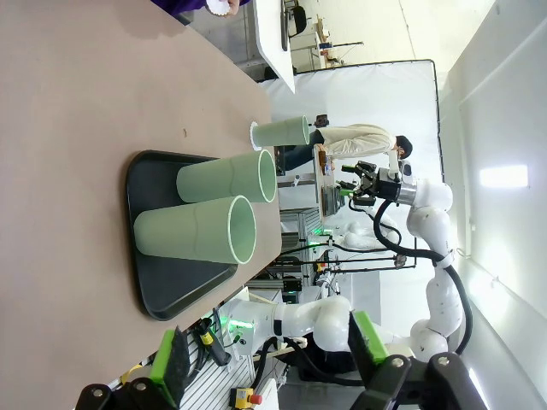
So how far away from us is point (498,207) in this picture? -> Roughly 263 cm from the viewpoint.
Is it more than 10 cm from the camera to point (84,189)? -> yep
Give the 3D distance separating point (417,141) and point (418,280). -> Straight line: 154 cm.
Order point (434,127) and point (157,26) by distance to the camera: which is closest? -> That would be point (157,26).
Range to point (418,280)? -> 315 cm, roughly.
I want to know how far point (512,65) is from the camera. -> Roughly 204 cm.
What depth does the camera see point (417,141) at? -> It's 303 cm away.
